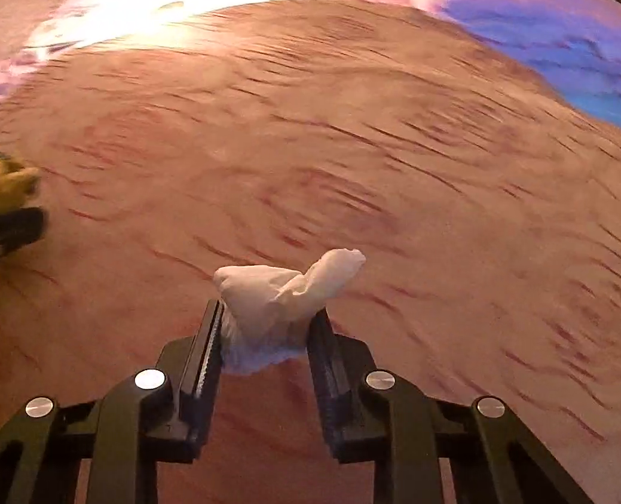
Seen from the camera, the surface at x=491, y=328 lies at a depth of fourteen centimetres.
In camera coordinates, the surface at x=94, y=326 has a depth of fourteen centimetres.
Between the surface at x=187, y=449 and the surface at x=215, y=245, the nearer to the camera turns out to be the surface at x=187, y=449.
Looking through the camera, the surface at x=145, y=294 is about fifteen centimetres away.
